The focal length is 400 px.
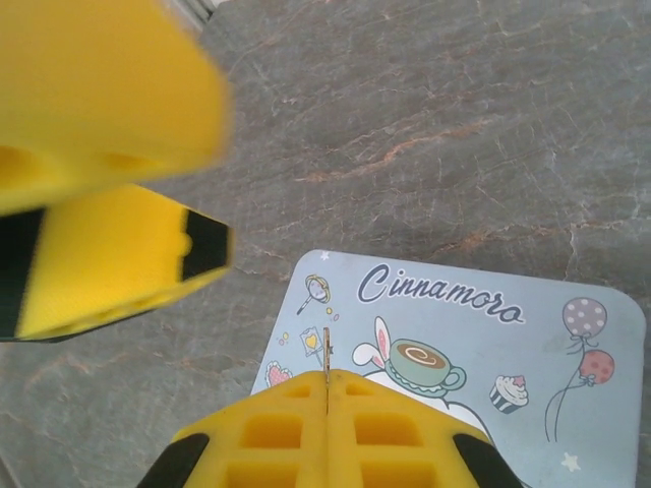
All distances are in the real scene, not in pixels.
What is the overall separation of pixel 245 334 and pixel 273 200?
134 mm

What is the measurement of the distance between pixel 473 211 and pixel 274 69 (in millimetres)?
338

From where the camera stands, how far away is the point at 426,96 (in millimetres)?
357

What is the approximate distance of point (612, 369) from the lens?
5.94 inches

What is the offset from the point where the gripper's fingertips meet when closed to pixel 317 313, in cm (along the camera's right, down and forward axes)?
(-0.7, 0.6, 13.2)

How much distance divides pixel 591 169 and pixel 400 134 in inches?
5.98

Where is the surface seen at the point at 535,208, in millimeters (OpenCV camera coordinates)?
(139, -21, 267)

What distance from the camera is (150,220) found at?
0.123 meters

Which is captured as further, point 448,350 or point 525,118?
point 525,118

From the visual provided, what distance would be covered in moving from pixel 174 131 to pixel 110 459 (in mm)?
414

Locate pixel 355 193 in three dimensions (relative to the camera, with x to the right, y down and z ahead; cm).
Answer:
(2.3, -4.1, 35.0)

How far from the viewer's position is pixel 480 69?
34.0cm

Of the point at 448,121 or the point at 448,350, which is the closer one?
the point at 448,350

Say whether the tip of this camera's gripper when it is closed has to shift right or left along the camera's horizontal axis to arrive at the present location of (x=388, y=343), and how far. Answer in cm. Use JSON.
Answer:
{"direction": "right", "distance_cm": 2.9}

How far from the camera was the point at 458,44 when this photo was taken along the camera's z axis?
0.365 metres

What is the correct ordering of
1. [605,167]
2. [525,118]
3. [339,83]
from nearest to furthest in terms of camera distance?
[605,167], [525,118], [339,83]

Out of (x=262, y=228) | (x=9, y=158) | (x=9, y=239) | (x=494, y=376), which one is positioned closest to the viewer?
(x=9, y=158)

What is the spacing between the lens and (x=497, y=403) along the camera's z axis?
0.165 metres

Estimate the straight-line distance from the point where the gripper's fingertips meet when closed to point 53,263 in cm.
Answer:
8.8

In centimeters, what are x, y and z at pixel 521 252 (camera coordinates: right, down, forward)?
(12.6, 0.8, 25.9)

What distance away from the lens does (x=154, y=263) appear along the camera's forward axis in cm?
11.9

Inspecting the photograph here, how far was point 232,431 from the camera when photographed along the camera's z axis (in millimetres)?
65

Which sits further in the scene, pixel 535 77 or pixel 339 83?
pixel 339 83

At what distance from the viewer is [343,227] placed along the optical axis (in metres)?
0.341

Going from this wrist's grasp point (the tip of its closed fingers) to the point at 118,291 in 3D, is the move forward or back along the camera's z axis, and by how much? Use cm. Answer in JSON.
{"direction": "forward", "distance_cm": 2.2}

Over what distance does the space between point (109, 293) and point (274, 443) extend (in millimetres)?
71

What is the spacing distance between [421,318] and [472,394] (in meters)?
0.041
